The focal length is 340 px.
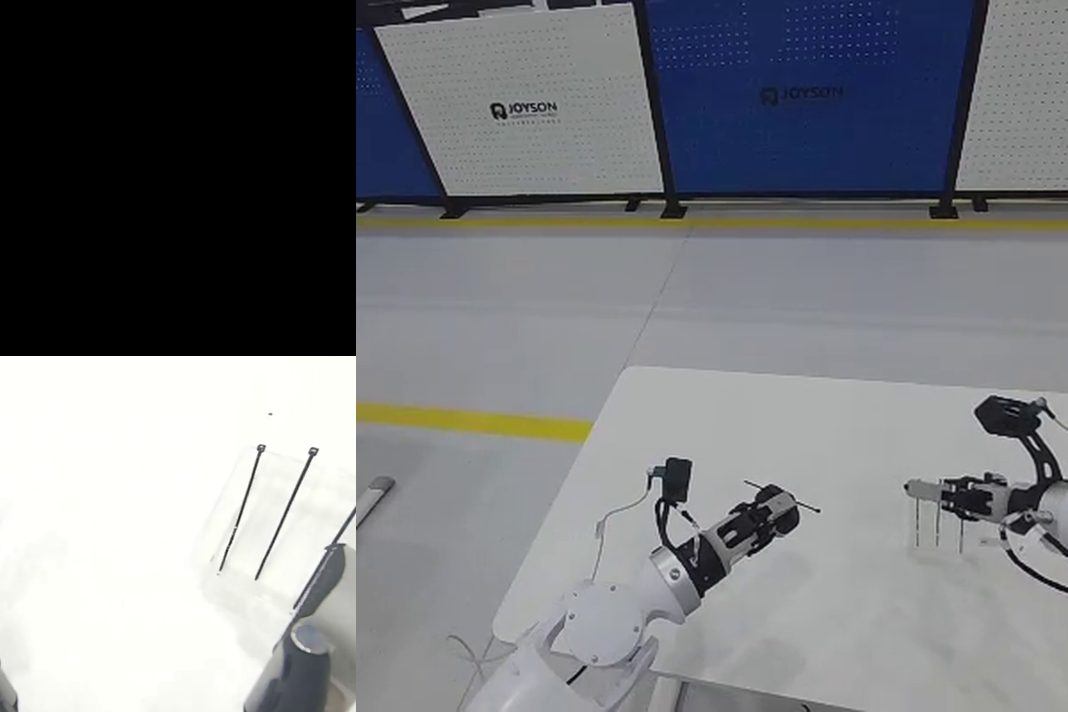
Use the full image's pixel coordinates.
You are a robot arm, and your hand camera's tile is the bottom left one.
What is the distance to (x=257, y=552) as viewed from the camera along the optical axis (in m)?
0.255

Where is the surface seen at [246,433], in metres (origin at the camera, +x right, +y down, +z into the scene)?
(0.056, -0.082, 0.276)

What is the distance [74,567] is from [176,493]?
0.435ft

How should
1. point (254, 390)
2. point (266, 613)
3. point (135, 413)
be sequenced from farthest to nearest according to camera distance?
point (135, 413) → point (254, 390) → point (266, 613)

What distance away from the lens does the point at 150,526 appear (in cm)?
29.7

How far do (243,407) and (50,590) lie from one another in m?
0.260

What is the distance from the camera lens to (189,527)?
28.2 cm

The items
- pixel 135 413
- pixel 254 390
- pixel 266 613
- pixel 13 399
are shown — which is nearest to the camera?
pixel 266 613

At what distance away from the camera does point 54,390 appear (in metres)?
0.379

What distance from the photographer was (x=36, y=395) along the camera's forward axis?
1.282 ft

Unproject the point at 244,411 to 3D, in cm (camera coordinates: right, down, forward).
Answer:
(5.5, -10.2, 28.0)

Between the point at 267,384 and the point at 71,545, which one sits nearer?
the point at 267,384

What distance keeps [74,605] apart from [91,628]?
1.27 inches

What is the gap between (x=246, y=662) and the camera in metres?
0.242

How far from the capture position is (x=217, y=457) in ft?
0.930

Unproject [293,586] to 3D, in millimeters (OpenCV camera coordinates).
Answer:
(84, 39, 242)

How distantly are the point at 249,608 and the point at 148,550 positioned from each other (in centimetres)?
10.2

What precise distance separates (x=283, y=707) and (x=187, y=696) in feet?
0.697

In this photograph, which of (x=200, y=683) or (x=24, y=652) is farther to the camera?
(x=24, y=652)

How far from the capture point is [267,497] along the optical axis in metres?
0.261

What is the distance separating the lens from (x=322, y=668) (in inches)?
2.79

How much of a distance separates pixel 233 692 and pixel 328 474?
0.176 metres

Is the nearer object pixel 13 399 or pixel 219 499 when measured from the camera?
pixel 219 499
